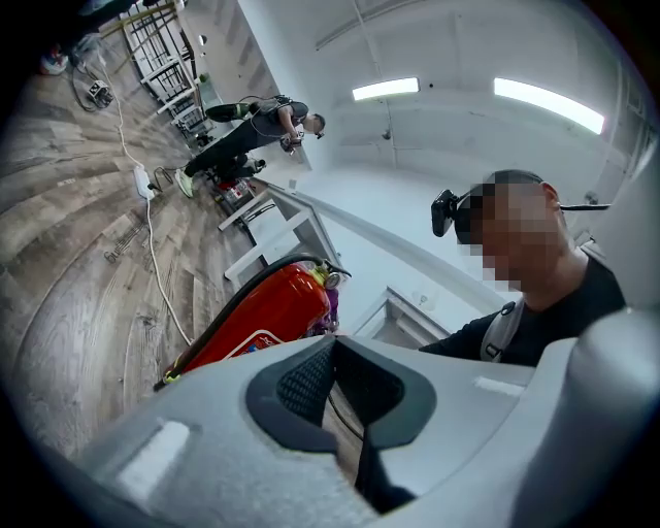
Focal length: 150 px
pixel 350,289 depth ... 1.65 meters.
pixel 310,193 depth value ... 3.03 meters.
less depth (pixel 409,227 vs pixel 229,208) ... Pixel 409,227.
